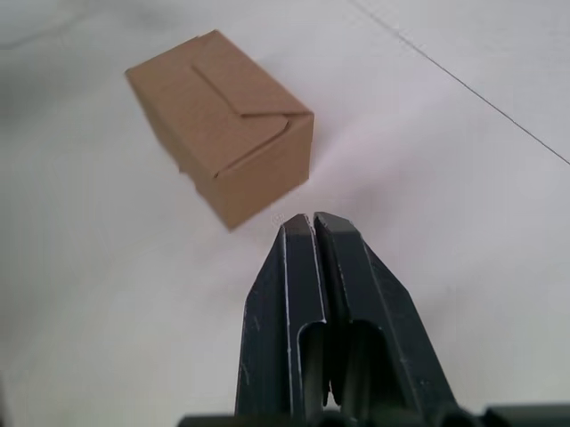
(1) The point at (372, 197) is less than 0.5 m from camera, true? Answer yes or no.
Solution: Yes.
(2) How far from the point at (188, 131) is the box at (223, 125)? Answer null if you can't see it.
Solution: Around 0.018 m.
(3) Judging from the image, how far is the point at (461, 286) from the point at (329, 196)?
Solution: Around 0.094 m.
